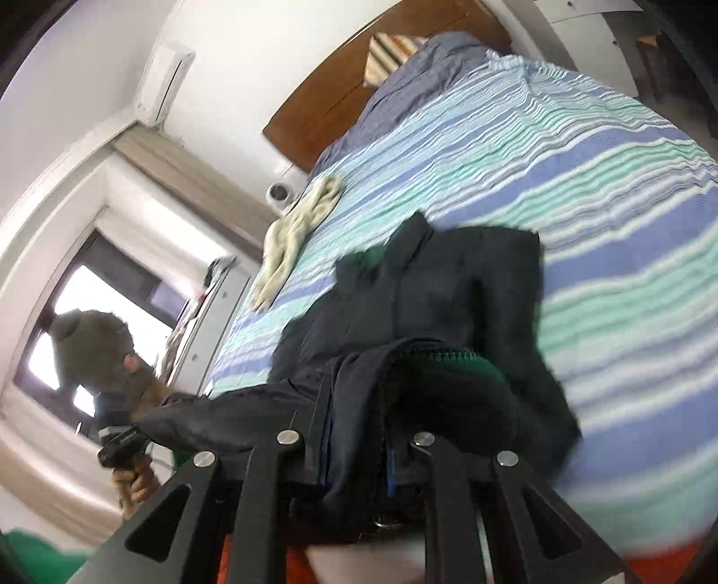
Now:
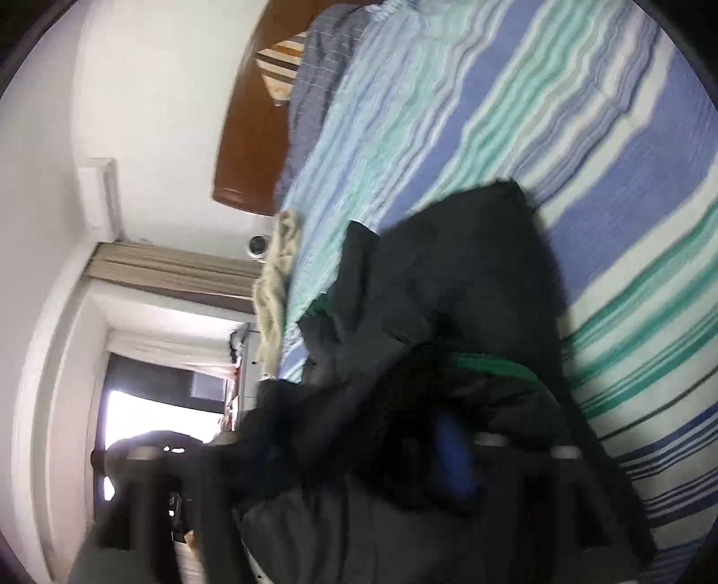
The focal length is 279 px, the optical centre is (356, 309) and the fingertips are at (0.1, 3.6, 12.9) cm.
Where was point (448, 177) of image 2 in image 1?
[498, 215]
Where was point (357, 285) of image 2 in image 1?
[412, 251]
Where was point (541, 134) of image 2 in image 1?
[563, 219]
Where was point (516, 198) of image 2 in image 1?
[535, 245]
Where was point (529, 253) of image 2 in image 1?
[529, 282]
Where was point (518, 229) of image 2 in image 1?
[529, 266]
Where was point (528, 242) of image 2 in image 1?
[531, 275]
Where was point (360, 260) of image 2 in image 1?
[419, 237]
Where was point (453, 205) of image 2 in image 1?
[495, 233]
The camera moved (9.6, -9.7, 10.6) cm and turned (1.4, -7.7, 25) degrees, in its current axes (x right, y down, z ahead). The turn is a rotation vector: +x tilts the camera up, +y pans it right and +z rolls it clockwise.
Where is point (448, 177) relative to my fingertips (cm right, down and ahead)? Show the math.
Match in image 1: (498, 215)
Lens distortion: too large to triangulate
Depth by eye ≈ 24.4 cm
Right of the camera ≈ 9.2 cm
Down from the camera ≈ -13.2 cm
Offset = (right, down, depth) − fingertips = (9.2, -13.2, 24.4) − (0.1, 3.6, 12.9) = (9.1, -16.8, 11.5) cm
If I closed now, would that point be between the fingertips? no
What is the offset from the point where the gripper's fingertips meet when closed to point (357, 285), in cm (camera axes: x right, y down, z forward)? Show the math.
Match in image 1: (412, 251)
Lens distortion: small
Corrected for the turn = (412, 251) rotated by (-1.4, 7.7, -25) degrees = (421, 229)
Disparity in x = 421 − 357 = 64 px
Pixels from centre = 421 − 356 = 65 px
Depth = (focal length × move right − pixels from centre × move ahead) ÷ disparity = (279 × 9.6 − 65 × 10.6) ÷ 64 = (2678.4 − 689) ÷ 64 = 1989.4 ÷ 64 = 31.1 cm
Right of the camera ≈ 0.2 cm
Down from the camera ≈ -2.8 cm
Offset = (right, down, depth) − fingertips = (0.2, -2.8, 31.1) − (0.1, 3.6, 12.9) = (0.1, -6.4, 18.2) cm
If I closed now, would that point be between the fingertips? no
